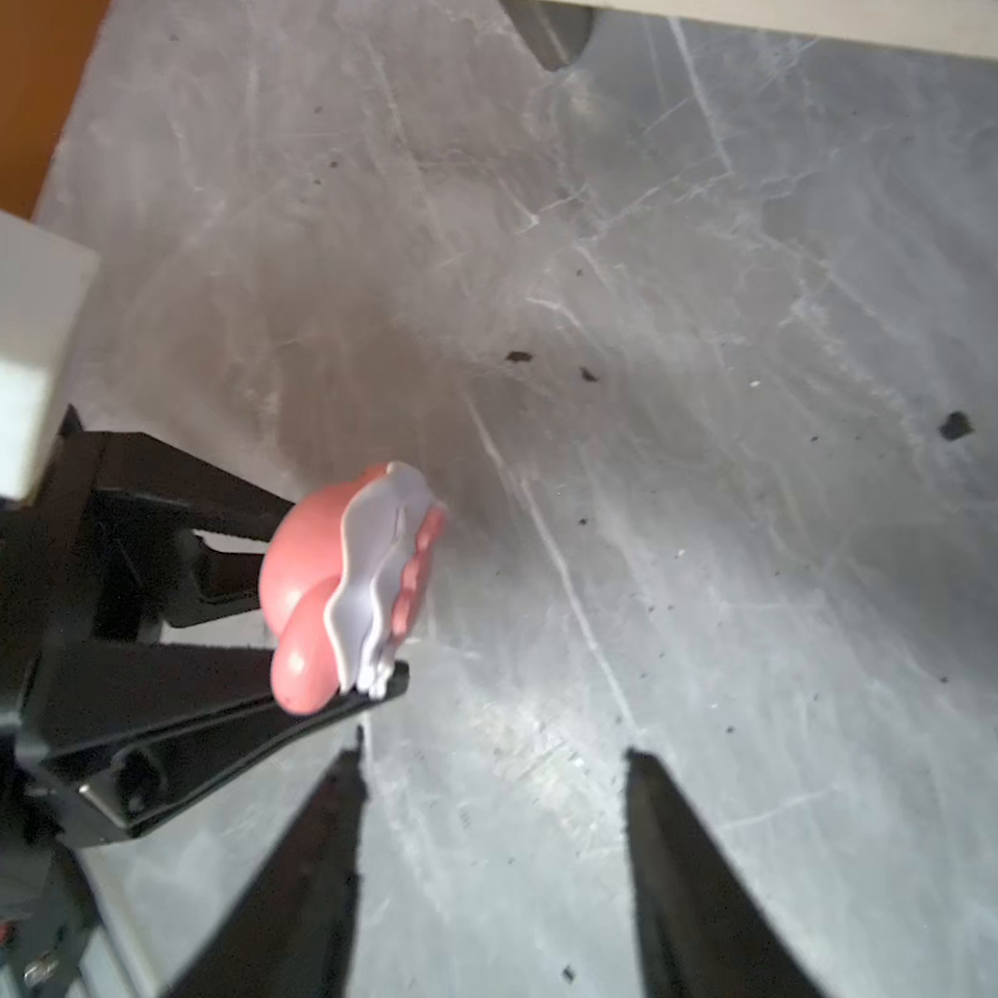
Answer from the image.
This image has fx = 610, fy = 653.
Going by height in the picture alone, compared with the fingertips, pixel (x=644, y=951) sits lower.
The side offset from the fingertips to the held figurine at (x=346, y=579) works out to 2.9 centimetres left.
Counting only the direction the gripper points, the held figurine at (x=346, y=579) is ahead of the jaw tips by 3.8 centimetres.
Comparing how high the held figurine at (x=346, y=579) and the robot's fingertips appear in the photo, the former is higher.
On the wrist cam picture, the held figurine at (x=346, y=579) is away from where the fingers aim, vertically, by 0.7 centimetres up.
